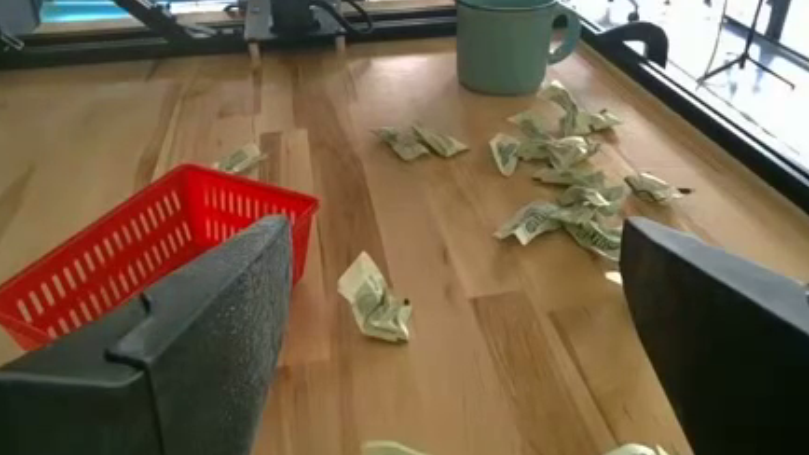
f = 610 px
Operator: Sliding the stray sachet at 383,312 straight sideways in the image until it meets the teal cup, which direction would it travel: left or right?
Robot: right
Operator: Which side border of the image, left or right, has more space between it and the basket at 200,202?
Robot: right
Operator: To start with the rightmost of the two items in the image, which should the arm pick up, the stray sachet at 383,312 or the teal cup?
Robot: the teal cup
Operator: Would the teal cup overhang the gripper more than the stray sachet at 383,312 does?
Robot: yes
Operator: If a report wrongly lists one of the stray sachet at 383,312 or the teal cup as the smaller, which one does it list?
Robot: the teal cup
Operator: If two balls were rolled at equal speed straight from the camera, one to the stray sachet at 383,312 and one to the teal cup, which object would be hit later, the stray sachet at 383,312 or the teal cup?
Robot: the teal cup
